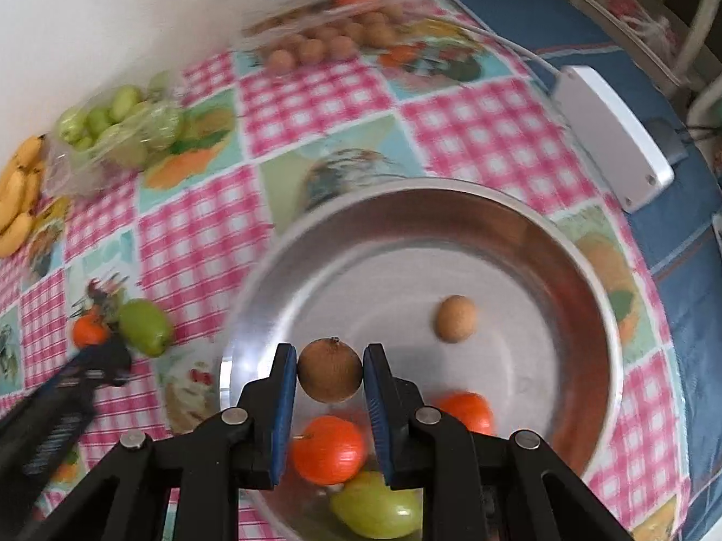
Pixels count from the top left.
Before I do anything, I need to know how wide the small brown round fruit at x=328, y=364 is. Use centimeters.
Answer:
2.6 cm wide.
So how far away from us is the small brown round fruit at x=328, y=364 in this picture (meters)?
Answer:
Somewhere near 0.120 m.
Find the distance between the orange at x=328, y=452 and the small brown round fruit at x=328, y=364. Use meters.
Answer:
The distance is about 0.069 m.
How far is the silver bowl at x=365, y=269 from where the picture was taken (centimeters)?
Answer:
About 21.0 cm.
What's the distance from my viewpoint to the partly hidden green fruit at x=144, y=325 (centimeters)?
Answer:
I'd say 20.7 cm.
